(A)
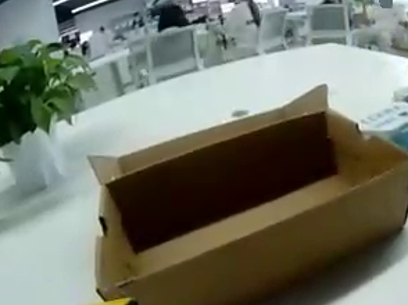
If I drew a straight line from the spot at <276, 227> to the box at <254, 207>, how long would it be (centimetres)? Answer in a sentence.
As the crow flies, the spot at <276, 227> to the box at <254, 207> is 15.5 cm.
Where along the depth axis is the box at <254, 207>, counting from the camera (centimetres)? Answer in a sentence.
The distance between the lens and the box at <254, 207> is 35.4 cm.
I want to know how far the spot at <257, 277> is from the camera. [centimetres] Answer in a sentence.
From where the picture was taken, the spot at <257, 277> is about 21.8 cm away.
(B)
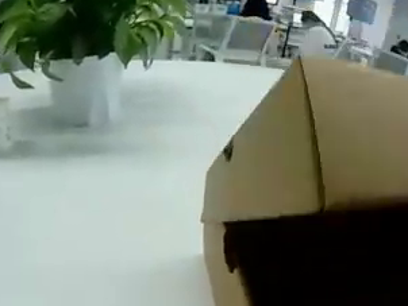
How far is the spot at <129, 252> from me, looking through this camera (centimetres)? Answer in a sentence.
In camera coordinates, the spot at <129, 252> has a depth of 25.4 cm.
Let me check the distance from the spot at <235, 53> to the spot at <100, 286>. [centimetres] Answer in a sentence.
The distance from the spot at <235, 53> to the spot at <100, 286> is 233.7 cm.
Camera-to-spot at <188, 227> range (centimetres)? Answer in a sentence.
The spot at <188, 227> appears at a camera distance of 28.9 cm.
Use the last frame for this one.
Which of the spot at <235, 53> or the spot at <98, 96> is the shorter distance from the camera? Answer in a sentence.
The spot at <235, 53> and the spot at <98, 96> differ in depth, and the closer of them is the spot at <98, 96>.
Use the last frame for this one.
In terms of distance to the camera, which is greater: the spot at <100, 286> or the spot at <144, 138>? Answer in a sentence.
Of the spot at <100, 286> and the spot at <144, 138>, the more remote from the camera is the spot at <144, 138>.
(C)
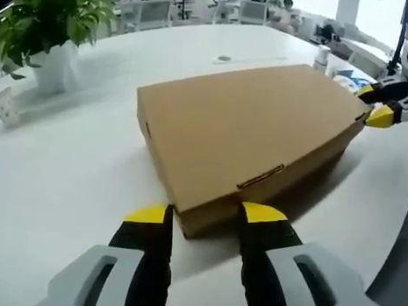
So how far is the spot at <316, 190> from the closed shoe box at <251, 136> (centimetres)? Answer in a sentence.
The closed shoe box at <251, 136> lies at a distance from the spot at <316, 190> of about 14.8 cm.
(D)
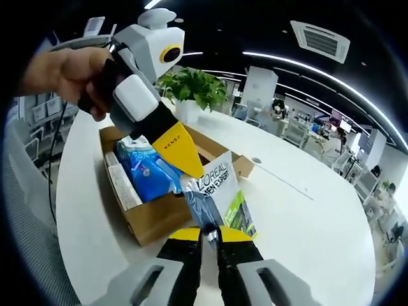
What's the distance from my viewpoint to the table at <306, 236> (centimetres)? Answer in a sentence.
The table at <306, 236> is at a depth of 21.3 cm.
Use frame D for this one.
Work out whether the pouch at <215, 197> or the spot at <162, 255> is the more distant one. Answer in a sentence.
Of the pair the pouch at <215, 197> and the spot at <162, 255>, the one farther out is the pouch at <215, 197>.
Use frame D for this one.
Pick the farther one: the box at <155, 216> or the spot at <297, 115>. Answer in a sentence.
Of the two, the box at <155, 216> and the spot at <297, 115>, the farther is the spot at <297, 115>.
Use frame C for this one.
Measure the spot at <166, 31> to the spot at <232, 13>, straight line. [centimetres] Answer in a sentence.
The straight-line distance between the spot at <166, 31> and the spot at <232, 13> is 295.3 cm.
